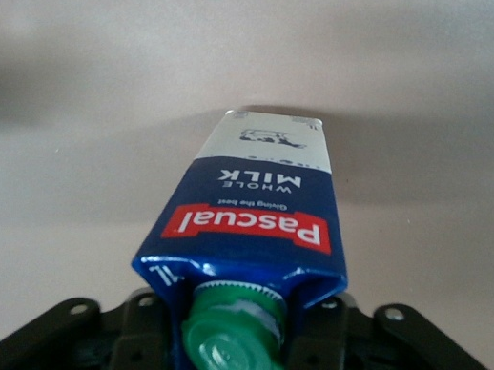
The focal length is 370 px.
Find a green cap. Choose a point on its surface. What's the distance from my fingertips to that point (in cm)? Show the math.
Where the fingertips would meet: at (248, 284), depth ≈ 16.4 cm
Green cap: at (234, 326), depth ≈ 10.2 cm
Forward = object depth − fingertip depth = 10.2 − 16.4 = -6.2 cm
Right of the fingertips ≈ 0.0 cm
Down from the fingertips ≈ -1.2 cm
Distance = √(forward² + right² + down²) = √((-6.2)² + 0.0² + (-1.2)²) = 6.3 cm
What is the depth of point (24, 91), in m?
0.327
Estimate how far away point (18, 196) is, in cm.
35.9
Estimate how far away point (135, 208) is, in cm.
35.2
